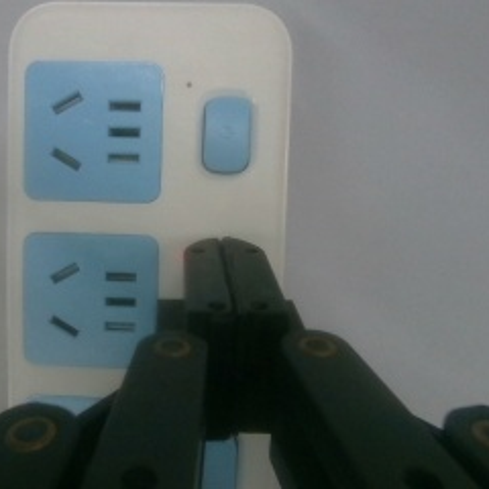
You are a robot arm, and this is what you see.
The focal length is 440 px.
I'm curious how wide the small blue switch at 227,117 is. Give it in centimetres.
1.1cm
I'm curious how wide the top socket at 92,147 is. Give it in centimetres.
3.4cm
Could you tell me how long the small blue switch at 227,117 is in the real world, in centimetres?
1.9cm
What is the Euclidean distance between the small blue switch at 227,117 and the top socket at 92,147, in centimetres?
3.4cm
